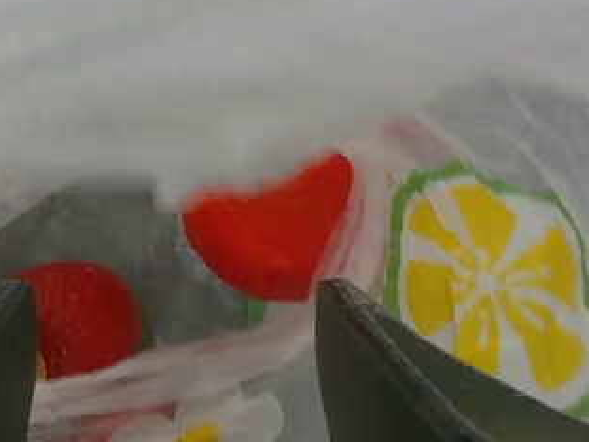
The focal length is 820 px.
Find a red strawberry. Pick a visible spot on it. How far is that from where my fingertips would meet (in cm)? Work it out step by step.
Where the fingertips would meet: pixel (177, 296), depth: about 14.9 cm
Red strawberry: pixel (256, 232), depth: about 21.0 cm
Ahead = object depth - fingertip depth = 21.0 - 14.9 = 6.1 cm
Right of the fingertips: about 2.0 cm
Down from the fingertips: about -0.9 cm
Straight-line distance = sqrt(ahead^2 + right^2 + down^2) = sqrt(6.1^2 + 2.0^2 + (-0.9)^2) = 6.5 cm
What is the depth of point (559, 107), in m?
0.23
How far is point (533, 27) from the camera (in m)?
0.23
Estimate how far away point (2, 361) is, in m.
0.12
